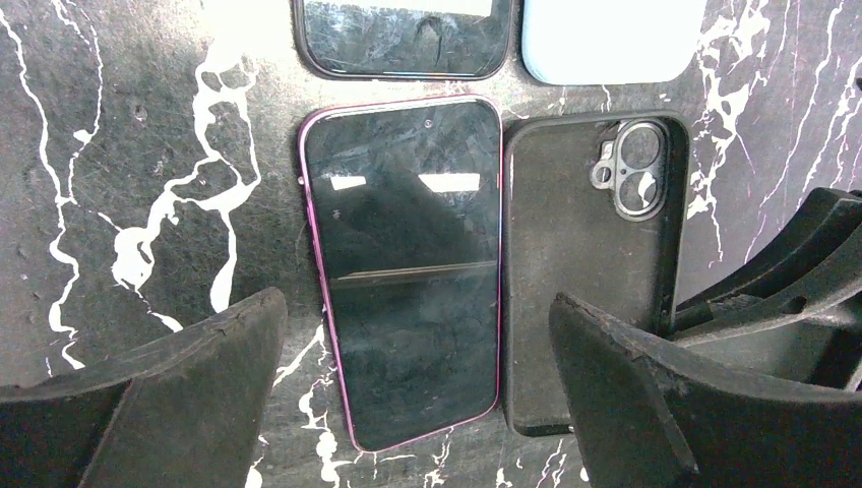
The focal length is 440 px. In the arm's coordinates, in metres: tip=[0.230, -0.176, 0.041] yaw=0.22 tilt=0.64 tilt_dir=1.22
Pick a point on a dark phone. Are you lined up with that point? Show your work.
Dark phone: at (363, 38)
Going straight down, the gripper lands at: (391, 271)
Gap right in the picture ≈ -0.009 m
Gap up in the picture ≈ 0.082 m
Picture right, in the arm's axes = (cos(yaw), sin(yaw)) = (cos(0.22), sin(0.22)) = (0.976, 0.218)
Picture up, in the arm's axes = (-sin(yaw), cos(yaw)) = (-0.218, 0.976)
Move = gap right × picture right + gap up × picture up = -0.009 × (0.976, 0.218) + 0.082 × (-0.218, 0.976) = (-0.027, 0.078) m
Goal = tip + move = (0.230, -0.176) + (-0.027, 0.078) = (0.203, -0.098) m
Distance to move = √((-0.027)² + 0.078²) = 0.083 m
Lined up (within 0.02 m)? 0.083 ≥ 0.02, so no
